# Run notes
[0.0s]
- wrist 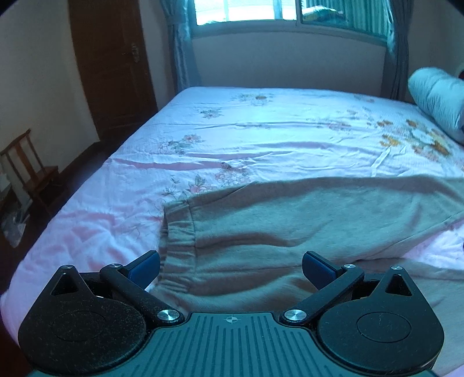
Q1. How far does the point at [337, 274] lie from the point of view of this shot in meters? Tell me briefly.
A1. About 0.09 m from the camera.

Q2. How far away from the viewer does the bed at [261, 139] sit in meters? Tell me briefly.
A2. Roughly 0.61 m from the viewpoint.

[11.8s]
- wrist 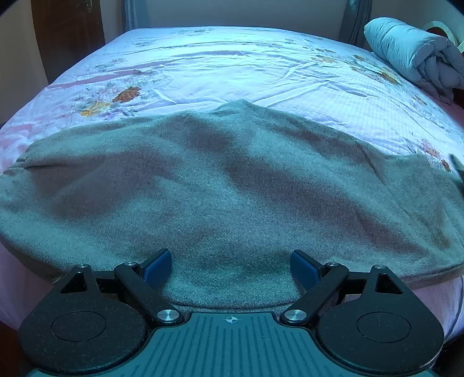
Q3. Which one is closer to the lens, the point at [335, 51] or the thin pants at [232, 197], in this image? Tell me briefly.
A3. The thin pants at [232, 197], it seems.

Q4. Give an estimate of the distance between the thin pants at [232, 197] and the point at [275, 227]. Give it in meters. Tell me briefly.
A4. ~0.04 m

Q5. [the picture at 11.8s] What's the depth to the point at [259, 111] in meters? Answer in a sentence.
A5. The camera is 0.26 m from the point at [259, 111].

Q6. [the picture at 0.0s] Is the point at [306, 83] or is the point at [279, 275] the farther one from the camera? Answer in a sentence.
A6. The point at [306, 83], it's more distant.

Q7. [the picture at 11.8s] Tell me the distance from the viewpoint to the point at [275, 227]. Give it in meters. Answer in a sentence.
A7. It's about 0.17 m away.

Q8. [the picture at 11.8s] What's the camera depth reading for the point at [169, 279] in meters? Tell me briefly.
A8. 0.14 m or so.

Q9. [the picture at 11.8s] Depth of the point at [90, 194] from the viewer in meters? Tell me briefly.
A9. 0.17 m from the camera.

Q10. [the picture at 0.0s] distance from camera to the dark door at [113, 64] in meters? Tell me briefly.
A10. Maybe 1.45 m.

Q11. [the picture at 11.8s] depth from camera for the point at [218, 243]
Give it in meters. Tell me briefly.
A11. About 0.16 m from the camera.

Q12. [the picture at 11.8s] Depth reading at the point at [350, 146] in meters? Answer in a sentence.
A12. The point at [350, 146] sits about 0.24 m away.

